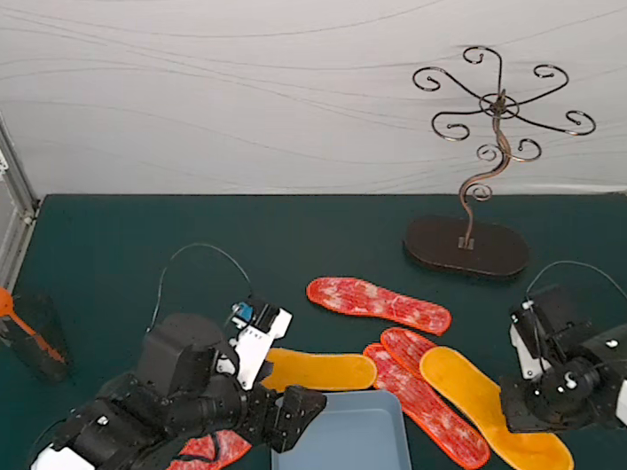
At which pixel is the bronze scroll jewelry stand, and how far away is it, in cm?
(451, 242), 115.4 cm
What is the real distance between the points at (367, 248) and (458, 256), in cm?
16.3
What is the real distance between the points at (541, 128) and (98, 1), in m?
0.67
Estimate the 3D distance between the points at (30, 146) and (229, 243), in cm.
40.6
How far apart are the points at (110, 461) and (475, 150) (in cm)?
70.1
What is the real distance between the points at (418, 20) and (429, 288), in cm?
43.8
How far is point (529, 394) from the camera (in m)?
0.72
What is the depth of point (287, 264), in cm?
116.1
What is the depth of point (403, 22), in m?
1.01
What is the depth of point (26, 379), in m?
0.97
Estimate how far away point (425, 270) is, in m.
1.14
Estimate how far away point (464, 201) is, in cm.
107.4
